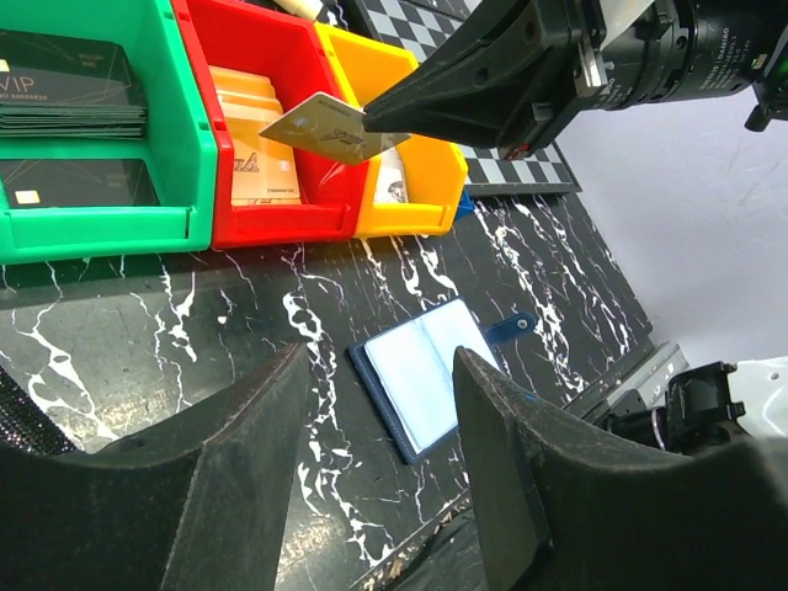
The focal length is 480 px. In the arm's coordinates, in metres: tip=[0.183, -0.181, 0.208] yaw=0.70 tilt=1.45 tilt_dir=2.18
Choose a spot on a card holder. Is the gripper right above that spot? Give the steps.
Card holder: pixel (510, 329)
Where the gripper would land: (189, 467)
Offset right in the picture ~ 0.269 m
Offset up in the picture ~ 0.159 m
Picture right, in the arm's axes = (cos(yaw), sin(yaw)) = (cos(0.70), sin(0.70)) = (0.765, 0.644)
Picture up, in the arm's axes = (-sin(yaw), cos(yaw)) = (-0.644, 0.765)
Move = offset right * picture right + offset up * picture up = 0.269 * (0.765, 0.644) + 0.159 * (-0.644, 0.765) = (0.103, 0.295) m
New position = tip + move = (0.183, -0.181) + (0.103, 0.295) = (0.286, 0.114) m
Length of the move = sqrt(0.103**2 + 0.295**2) = 0.312 m
Lined up (within 0.02 m)? 0.312 >= 0.02, so no
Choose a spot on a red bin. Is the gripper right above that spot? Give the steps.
Red bin: pixel (228, 33)
Where the gripper would land: (189, 467)
Offset right in the picture ~ -0.054 m, after correcting for the viewing angle (in raw pixels, the point is right of the landing spot)
Offset up in the picture ~ 0.307 m
Picture right, in the arm's axes = (cos(yaw), sin(yaw)) = (cos(0.70), sin(0.70)) = (0.765, 0.644)
Picture up, in the arm's axes = (-sin(yaw), cos(yaw)) = (-0.644, 0.765)
Move = offset right * picture right + offset up * picture up = -0.054 * (0.765, 0.644) + 0.307 * (-0.644, 0.765) = (-0.239, 0.200) m
New position = tip + move = (0.183, -0.181) + (-0.239, 0.200) = (-0.056, 0.019) m
Length of the move = sqrt((-0.239)**2 + 0.200**2) = 0.312 m
Lined up (within 0.02 m)? 0.312 >= 0.02, so no
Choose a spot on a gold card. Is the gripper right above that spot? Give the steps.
Gold card: pixel (324, 126)
Where the gripper would land: (189, 467)
Offset right in the picture ~ 0.004 m
Offset up in the picture ~ 0.172 m
Picture right, in the arm's axes = (cos(yaw), sin(yaw)) = (cos(0.70), sin(0.70)) = (0.765, 0.644)
Picture up, in the arm's axes = (-sin(yaw), cos(yaw)) = (-0.644, 0.765)
Move = offset right * picture right + offset up * picture up = 0.004 * (0.765, 0.644) + 0.172 * (-0.644, 0.765) = (-0.108, 0.134) m
New position = tip + move = (0.183, -0.181) + (-0.108, 0.134) = (0.075, -0.047) m
Length of the move = sqrt((-0.108)**2 + 0.134**2) = 0.172 m
Lined up (within 0.02 m)? 0.172 >= 0.02, so no
